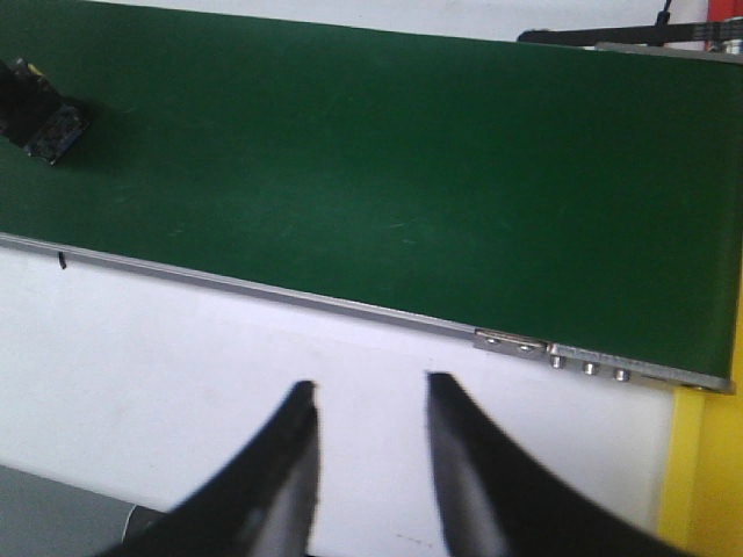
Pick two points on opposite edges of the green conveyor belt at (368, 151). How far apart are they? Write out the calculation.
True size ≈ 14.5 cm
Edges: (354, 299), (380, 32)
Apparent size = √((380 − 354)² + (299 − 32)²) = 268 px
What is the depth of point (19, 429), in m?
0.367
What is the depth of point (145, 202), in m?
0.311
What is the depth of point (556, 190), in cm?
27.8
